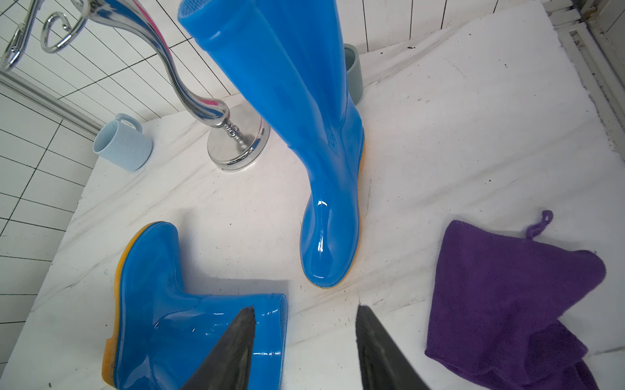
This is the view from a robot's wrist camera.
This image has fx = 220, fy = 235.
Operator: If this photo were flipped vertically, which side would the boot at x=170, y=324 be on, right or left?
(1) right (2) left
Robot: (2)
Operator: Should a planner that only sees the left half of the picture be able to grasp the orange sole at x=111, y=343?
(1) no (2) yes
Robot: (2)
